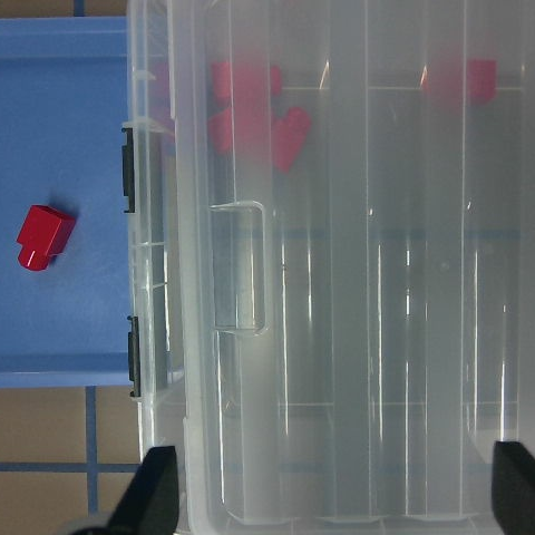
The block at pixel (45, 236), length end to end (centimetres)?
Answer:
6.0 cm or so.
What distance is there between the block at pixel (45, 236) and the tray at pixel (22, 323) (centimetres)?
Answer:
About 9.5 cm apart.
